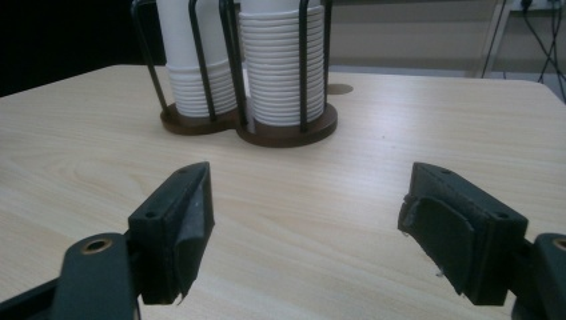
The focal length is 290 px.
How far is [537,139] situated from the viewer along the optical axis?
24.9cm

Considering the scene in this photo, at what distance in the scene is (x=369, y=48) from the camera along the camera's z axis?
1527 mm

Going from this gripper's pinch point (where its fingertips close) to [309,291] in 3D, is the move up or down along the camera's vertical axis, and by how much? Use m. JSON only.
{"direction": "down", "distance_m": 0.059}

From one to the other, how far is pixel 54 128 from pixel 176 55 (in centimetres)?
17.5

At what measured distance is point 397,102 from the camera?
1.117 feet

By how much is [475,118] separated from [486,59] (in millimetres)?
1334

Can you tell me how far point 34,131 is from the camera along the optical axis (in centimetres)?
32.5

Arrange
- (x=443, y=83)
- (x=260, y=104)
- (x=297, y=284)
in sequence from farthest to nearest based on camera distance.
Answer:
(x=443, y=83)
(x=260, y=104)
(x=297, y=284)

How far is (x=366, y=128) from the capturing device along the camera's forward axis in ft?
0.94

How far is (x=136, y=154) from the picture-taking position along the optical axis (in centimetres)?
27.1

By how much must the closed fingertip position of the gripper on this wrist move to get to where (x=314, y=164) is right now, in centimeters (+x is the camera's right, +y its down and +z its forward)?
(1.7, -0.3, 12.6)

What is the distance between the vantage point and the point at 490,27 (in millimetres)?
1253

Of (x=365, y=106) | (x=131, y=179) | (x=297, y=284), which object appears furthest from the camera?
(x=365, y=106)

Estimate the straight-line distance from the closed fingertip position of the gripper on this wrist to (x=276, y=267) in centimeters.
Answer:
7.0

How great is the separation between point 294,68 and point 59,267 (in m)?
0.22

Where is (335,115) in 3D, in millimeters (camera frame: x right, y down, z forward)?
(55, -46, 301)

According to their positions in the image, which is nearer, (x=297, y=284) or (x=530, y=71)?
(x=297, y=284)

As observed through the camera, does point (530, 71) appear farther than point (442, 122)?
Yes

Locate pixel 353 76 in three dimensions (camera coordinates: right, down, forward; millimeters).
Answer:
(107, -127, 440)

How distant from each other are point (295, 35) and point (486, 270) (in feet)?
0.72

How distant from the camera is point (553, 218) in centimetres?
17.4

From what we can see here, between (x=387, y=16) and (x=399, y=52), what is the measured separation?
185 mm

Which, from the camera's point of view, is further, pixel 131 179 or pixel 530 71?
pixel 530 71

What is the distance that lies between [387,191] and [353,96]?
194 millimetres

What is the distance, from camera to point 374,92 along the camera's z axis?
37.5 centimetres

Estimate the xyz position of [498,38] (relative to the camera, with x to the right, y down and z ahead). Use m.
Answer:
(0.949, -0.537, 1.265)

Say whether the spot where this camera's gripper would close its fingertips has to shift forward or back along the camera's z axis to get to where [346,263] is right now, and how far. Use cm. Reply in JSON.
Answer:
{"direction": "forward", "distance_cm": 4.5}
